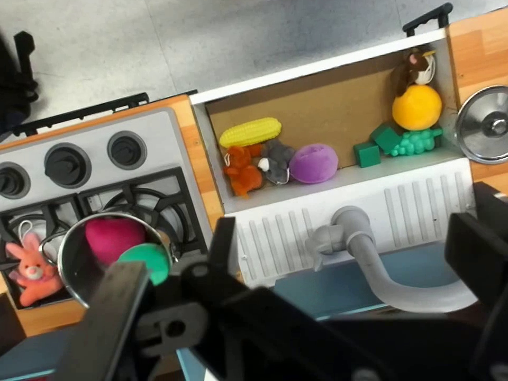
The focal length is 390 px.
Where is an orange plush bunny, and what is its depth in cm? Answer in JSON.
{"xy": [35, 275], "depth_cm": 48.5}
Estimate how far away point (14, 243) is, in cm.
49.4
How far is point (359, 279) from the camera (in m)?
0.451
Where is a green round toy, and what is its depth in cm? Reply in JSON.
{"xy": [143, 252], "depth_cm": 41.7}
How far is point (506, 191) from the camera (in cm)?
49.9
